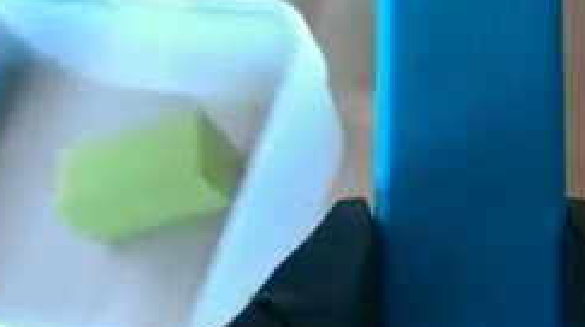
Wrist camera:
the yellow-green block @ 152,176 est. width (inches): 1.5
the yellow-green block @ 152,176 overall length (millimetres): 69
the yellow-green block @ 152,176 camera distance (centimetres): 29.0
